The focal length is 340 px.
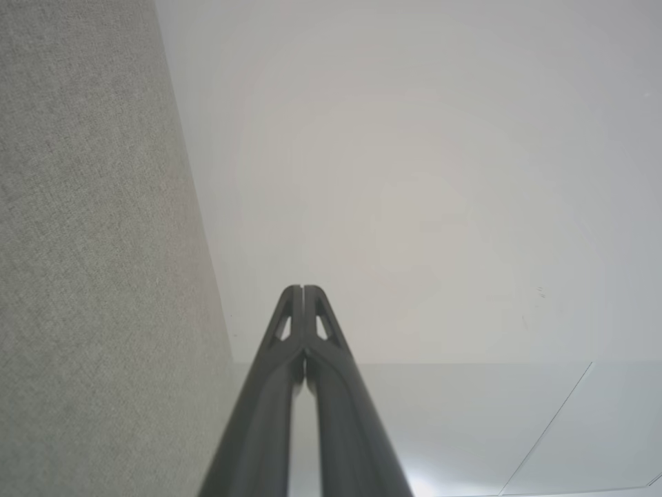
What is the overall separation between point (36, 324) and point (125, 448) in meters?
0.125

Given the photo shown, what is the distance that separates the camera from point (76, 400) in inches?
6.85

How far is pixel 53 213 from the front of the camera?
15.7 centimetres

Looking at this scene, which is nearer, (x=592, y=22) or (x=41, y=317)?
(x=41, y=317)

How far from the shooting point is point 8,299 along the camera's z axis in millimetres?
133

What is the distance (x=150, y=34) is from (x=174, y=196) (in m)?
0.141

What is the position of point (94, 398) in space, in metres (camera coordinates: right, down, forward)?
(-0.139, 0.089, 0.188)

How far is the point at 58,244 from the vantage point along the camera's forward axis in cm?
16.0

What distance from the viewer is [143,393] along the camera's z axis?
0.796ft

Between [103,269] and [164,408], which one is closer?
[103,269]

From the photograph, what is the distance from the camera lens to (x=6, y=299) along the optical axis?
0.131 meters

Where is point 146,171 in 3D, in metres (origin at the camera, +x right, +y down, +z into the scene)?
(-0.142, -0.059, 0.248)

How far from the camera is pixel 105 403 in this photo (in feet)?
0.650

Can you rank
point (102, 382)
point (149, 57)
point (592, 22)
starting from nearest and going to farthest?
point (102, 382), point (149, 57), point (592, 22)

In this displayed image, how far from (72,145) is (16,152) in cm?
3.6

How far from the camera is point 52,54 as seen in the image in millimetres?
155

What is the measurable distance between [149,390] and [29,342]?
125 mm

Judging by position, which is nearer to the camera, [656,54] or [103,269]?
[103,269]

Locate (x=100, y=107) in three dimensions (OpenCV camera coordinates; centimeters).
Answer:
(-14.2, -8.7, 19.3)

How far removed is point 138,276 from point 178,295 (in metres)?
0.077

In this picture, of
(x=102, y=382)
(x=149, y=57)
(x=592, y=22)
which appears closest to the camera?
(x=102, y=382)

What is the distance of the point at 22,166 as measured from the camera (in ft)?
0.454

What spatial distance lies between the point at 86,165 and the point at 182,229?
0.468 feet
